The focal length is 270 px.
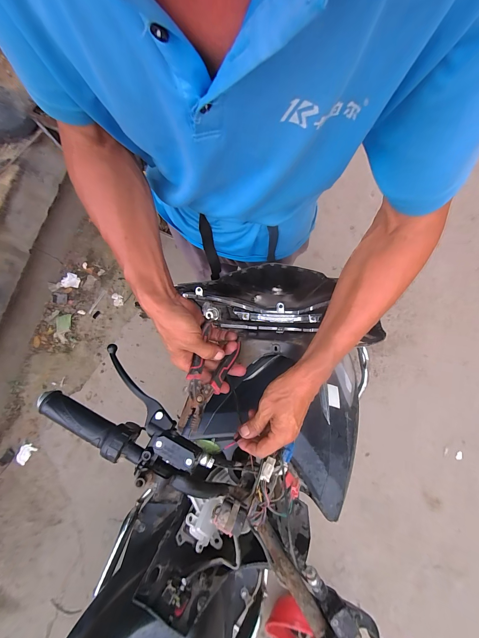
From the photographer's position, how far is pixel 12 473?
4.318ft

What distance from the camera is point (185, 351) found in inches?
15.23

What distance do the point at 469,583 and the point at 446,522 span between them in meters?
0.207

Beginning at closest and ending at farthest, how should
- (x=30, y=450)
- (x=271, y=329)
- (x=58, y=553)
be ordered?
1. (x=271, y=329)
2. (x=58, y=553)
3. (x=30, y=450)

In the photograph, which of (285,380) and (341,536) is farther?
(341,536)

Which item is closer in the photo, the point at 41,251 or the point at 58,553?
the point at 58,553

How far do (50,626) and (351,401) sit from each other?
1615 mm

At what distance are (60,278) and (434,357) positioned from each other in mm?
2161

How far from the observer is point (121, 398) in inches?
54.78

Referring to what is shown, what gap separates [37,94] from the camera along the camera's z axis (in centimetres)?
28.3

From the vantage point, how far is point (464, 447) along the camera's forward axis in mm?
1276

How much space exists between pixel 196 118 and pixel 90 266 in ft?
5.282

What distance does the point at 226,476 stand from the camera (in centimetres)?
59.6

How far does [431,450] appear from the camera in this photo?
1.366 metres

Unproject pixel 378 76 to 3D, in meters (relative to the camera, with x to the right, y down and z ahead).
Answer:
(0.103, -0.181, 0.195)

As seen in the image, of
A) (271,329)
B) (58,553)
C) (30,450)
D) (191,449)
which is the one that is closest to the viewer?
(191,449)

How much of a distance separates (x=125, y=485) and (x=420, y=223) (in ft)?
4.962

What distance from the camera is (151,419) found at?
0.379 metres

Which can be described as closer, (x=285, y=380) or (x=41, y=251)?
(x=285, y=380)

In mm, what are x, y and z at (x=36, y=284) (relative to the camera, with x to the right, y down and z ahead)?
(-1085, -183, 1421)

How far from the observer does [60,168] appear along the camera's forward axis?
1382 millimetres

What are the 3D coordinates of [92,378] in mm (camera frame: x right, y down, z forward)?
(-782, 316, 1421)

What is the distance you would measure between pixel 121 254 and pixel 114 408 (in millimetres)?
1239
